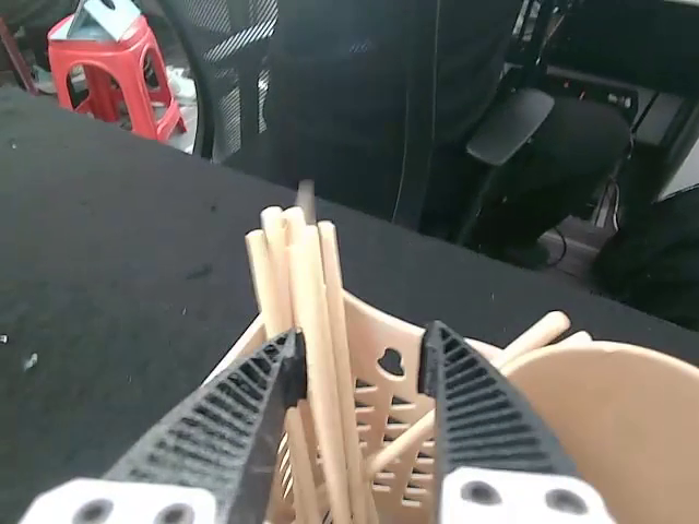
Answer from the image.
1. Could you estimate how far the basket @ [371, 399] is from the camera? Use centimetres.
18.7 centimetres.
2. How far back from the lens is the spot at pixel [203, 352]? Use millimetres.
320 millimetres.
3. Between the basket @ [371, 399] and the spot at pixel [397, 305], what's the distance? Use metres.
0.161 metres.
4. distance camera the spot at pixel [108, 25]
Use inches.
43.8 inches.
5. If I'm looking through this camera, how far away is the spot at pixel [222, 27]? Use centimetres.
65.2 centimetres.
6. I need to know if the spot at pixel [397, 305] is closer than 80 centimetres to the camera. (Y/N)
Y.
